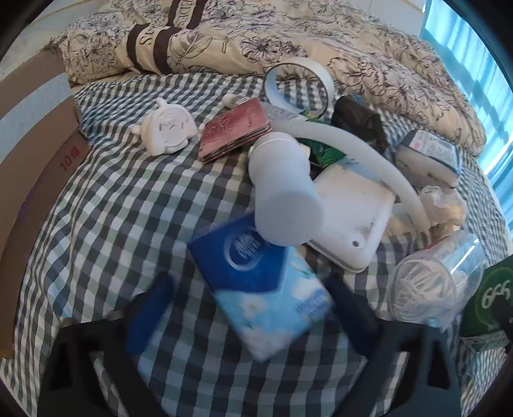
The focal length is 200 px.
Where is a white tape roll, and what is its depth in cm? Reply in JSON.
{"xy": [275, 97], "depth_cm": 21.5}
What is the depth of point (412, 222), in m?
0.131
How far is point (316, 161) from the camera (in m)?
0.152
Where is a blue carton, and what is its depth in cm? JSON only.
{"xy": [269, 294], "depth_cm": 8.9}
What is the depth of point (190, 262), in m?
0.113
